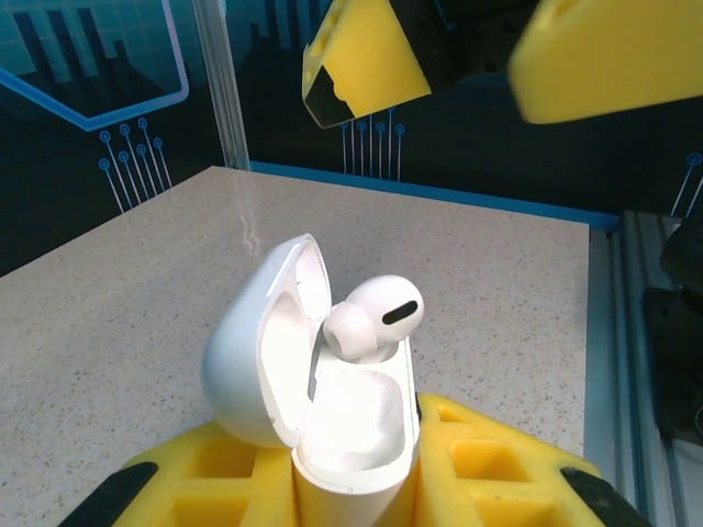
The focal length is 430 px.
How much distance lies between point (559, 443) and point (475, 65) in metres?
0.291

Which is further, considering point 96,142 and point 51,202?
point 96,142

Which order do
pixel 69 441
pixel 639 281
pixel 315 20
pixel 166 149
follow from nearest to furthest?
pixel 69 441, pixel 639 281, pixel 315 20, pixel 166 149

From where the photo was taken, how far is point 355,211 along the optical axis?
2.235ft

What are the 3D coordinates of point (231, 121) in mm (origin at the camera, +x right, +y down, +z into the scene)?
(-243, -286, 862)

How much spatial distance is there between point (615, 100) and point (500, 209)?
2.093ft

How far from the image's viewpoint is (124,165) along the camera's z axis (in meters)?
0.701

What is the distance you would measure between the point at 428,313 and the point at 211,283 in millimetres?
269

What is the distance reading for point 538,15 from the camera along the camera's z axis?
0.084 metres

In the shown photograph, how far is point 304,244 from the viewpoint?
9.6 centimetres

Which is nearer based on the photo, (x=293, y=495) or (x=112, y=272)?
(x=293, y=495)

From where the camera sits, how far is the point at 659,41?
0.252ft

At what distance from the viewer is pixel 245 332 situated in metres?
0.062

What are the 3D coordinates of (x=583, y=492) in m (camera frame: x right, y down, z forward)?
(0.030, 0.030, 0.055)

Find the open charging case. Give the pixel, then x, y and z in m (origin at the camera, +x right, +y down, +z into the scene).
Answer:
[257, 362], at (-0.013, 0.014, 0.058)

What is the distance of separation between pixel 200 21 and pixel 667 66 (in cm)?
86.4

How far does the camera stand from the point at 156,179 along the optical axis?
2.503 ft

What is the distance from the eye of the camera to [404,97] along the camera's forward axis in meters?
0.185
